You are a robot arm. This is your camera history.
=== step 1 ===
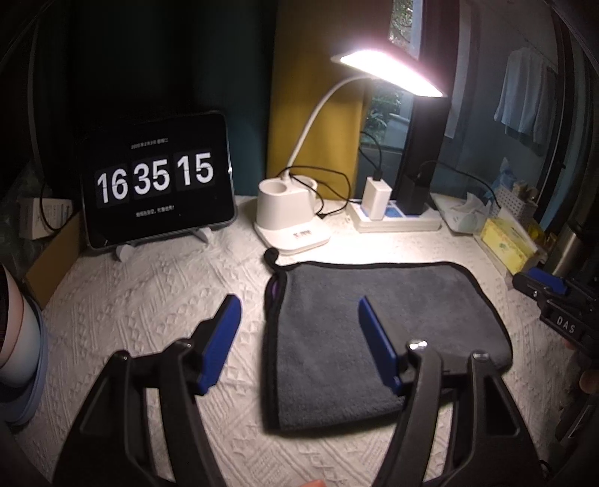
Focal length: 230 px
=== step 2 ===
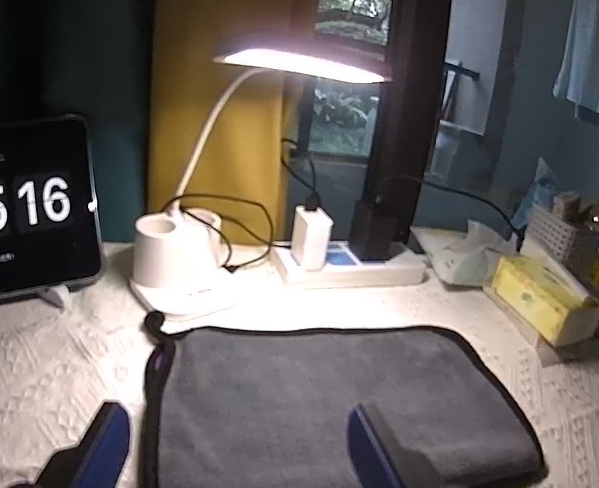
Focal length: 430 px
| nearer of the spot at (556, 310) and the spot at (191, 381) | spot at (191, 381) |
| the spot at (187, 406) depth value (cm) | 27.7 |
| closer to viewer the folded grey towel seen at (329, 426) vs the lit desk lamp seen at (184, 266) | folded grey towel |
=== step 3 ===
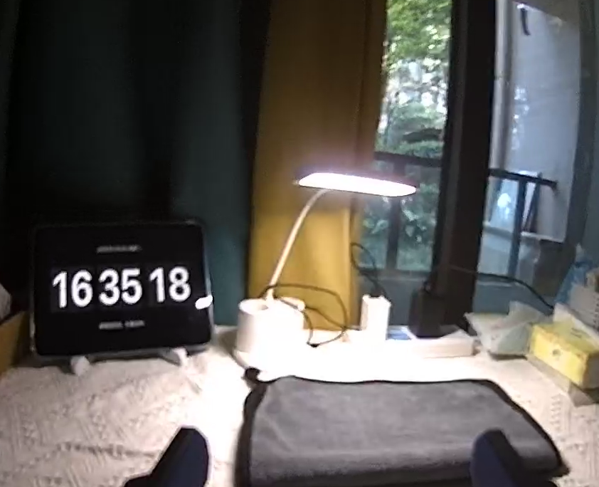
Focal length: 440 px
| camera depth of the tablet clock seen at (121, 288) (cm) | 54.8 |
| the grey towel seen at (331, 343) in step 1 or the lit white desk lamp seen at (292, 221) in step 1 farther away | lit white desk lamp |
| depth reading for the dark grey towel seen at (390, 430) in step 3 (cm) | 39.0 |
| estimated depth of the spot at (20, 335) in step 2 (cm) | 30.9 |
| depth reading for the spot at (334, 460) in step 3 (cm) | 32.4 |
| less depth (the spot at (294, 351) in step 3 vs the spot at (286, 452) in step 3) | spot at (286, 452) in step 3 |
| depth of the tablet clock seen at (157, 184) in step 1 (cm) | 28.4 |
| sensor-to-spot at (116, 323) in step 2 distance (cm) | 36.0 |
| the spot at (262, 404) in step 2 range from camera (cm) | 29.6 |
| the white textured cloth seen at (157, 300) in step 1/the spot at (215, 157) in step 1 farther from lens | spot at (215, 157) in step 1 |
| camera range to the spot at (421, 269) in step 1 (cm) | 29.5 |
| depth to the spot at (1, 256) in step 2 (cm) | 34.4 |
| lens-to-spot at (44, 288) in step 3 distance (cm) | 50.2 |
